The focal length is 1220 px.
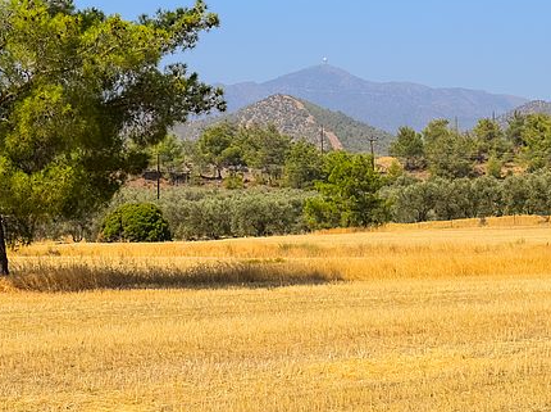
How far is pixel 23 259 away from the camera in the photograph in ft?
143

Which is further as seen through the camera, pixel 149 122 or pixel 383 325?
pixel 149 122

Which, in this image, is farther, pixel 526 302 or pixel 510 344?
pixel 526 302

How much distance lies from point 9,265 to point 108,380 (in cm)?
2260

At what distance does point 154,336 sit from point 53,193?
10.0m

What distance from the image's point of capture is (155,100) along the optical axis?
110 feet

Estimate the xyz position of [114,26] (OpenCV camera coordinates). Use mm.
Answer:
(-4086, -4552, 30576)

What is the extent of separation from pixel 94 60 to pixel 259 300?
7.55 metres

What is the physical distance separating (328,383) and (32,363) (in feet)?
15.4

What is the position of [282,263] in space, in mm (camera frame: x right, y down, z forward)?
(245, 2044, 43537)

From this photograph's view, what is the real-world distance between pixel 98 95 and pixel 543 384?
19091 millimetres

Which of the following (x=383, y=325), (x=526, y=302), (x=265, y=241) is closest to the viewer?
(x=383, y=325)

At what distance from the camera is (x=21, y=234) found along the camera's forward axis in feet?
113

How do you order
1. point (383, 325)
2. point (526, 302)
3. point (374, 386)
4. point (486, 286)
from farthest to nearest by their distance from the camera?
point (486, 286) > point (526, 302) > point (383, 325) > point (374, 386)

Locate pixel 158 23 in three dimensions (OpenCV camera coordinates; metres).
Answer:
(-3.28, -5.08, 33.65)

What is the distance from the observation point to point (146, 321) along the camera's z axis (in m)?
23.6

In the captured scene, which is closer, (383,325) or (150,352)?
(150,352)

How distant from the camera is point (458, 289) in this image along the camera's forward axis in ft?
103

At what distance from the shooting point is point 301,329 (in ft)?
72.6

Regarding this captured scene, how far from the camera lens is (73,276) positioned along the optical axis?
33.3 meters

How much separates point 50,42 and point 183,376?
15.1 metres

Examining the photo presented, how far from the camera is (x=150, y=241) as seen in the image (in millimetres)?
72219

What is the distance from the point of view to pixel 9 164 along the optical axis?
98.4ft
